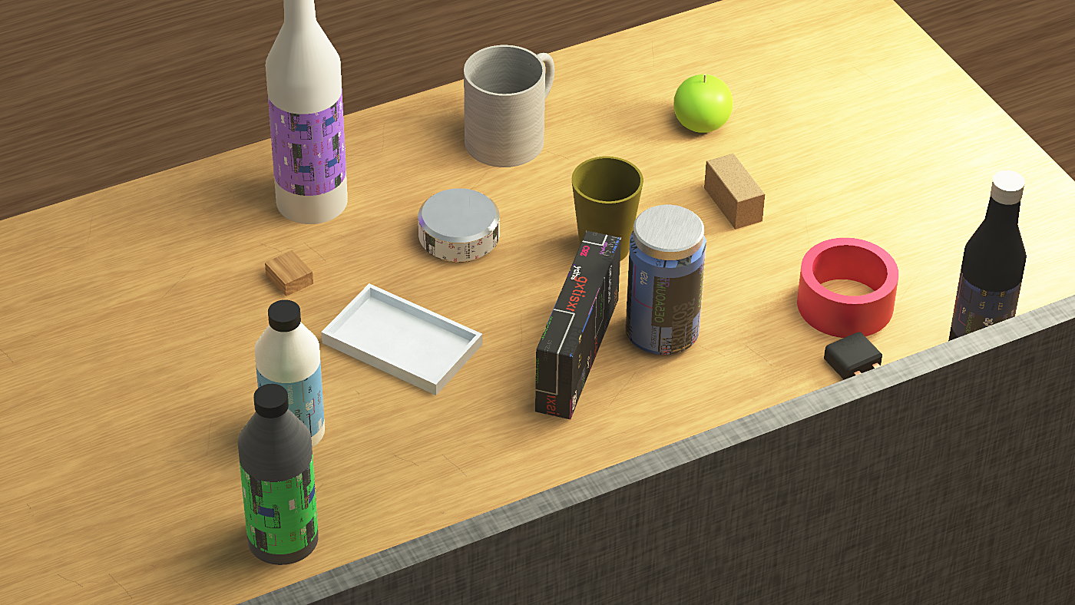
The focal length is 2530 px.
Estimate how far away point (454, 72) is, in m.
4.20
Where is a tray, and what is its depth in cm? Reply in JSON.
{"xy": [402, 338], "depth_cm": 254.6}
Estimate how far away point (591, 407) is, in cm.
248.4
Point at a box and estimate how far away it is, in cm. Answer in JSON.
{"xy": [577, 325], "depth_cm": 244.3}
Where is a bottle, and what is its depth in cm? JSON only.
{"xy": [278, 481], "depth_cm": 225.5}
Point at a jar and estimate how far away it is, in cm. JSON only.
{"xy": [665, 279], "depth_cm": 246.0}
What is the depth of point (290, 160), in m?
2.62
